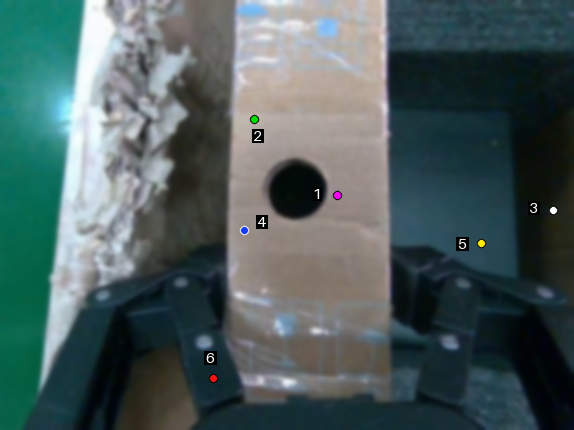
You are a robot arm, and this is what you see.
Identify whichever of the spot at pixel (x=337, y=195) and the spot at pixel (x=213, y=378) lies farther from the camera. The spot at pixel (x=337, y=195)
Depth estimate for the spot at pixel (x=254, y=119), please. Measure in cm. 12.8 cm
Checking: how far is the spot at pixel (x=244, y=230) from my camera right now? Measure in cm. 12.5 cm
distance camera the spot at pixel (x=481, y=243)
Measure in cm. 31.4 cm
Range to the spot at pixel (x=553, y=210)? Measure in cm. 30.3 cm
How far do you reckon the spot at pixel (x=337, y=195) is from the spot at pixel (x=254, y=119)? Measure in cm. 3.7 cm
